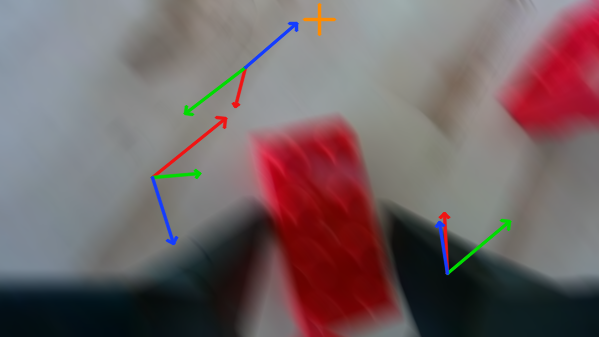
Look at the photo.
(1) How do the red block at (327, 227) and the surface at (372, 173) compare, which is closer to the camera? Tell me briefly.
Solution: The red block at (327, 227), it seems.
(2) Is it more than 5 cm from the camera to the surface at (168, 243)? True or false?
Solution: True
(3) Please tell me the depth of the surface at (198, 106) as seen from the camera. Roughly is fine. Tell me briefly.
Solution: The depth is 10 cm.
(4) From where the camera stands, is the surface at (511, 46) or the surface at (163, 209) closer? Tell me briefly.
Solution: The surface at (163, 209), it seems.
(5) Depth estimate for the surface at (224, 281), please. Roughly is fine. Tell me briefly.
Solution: Close to 6 cm.
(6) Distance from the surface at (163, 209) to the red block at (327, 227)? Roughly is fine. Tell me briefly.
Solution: About 5 cm, straight-line.
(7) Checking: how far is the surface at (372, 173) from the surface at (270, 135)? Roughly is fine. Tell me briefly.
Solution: I'd say 4 cm.
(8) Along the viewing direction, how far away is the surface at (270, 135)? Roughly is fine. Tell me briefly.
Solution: Looks like 11 cm.
